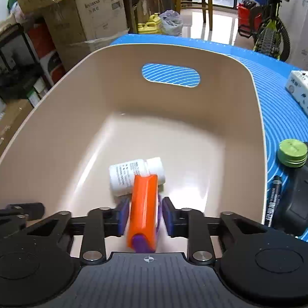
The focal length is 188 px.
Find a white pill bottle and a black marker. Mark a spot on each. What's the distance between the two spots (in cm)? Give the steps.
White pill bottle: at (128, 175), depth ≈ 20.2 cm
Black marker: at (272, 197), depth ≈ 19.8 cm
Gap in the image plane ≈ 18.2 cm
Depth gap = 20.2 - 19.8 = 0.4 cm
Straight-line distance = sqrt(gap in the image plane^2 + depth gap^2) = sqrt(18.2^2 + 0.4^2) = 18.2 cm
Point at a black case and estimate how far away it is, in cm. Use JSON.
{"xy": [300, 195], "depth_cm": 16.7}
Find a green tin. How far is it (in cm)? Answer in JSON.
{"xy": [292, 153], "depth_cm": 20.6}
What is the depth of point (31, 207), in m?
0.17
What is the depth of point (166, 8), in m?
1.46
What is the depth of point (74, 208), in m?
0.22
